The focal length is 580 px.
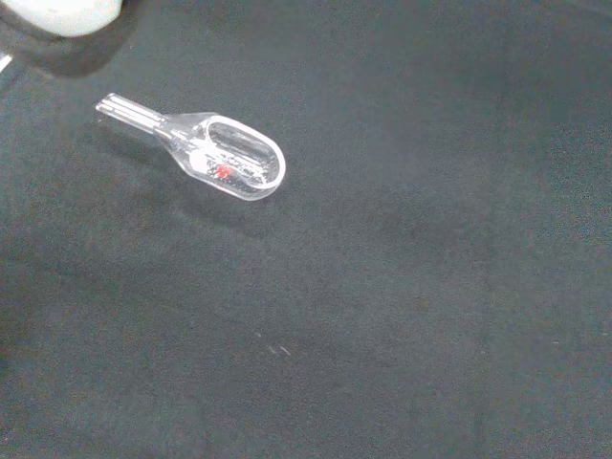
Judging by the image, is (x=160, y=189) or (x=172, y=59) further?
(x=172, y=59)

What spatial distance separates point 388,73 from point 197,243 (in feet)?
0.606

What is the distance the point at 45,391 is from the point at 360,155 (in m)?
0.207

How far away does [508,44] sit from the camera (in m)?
0.435

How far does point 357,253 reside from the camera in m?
0.309

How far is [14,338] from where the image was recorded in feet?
0.824

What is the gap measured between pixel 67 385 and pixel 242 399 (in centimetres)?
7.3

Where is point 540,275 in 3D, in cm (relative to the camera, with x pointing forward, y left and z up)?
(32.7, -12.9, -2.5)

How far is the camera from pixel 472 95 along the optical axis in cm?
39.6

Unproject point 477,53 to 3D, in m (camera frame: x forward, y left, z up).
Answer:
(0.422, -0.121, 0.127)

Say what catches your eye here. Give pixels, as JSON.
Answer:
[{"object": "small clear scoop", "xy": [226, 159]}]

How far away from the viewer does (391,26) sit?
1.372 feet

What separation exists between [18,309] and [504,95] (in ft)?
1.065

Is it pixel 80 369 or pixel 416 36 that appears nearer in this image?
pixel 80 369

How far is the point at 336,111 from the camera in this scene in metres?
0.362

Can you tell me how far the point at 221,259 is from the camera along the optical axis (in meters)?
0.291

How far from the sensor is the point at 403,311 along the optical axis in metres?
0.297

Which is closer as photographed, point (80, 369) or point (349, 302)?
point (80, 369)
